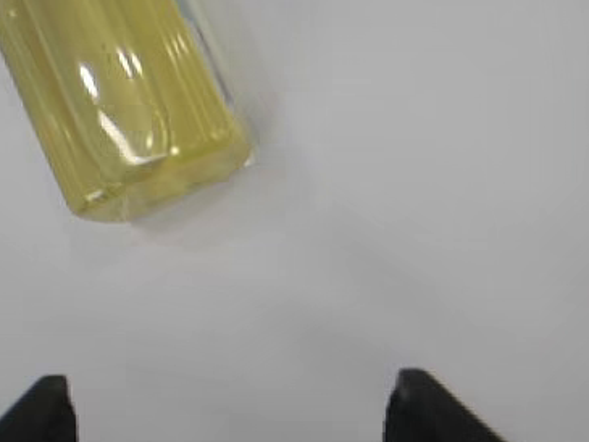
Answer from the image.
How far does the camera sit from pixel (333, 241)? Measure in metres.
0.29 metres.
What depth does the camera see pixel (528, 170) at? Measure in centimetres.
28 centimetres.
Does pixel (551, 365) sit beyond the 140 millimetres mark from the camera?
Yes.
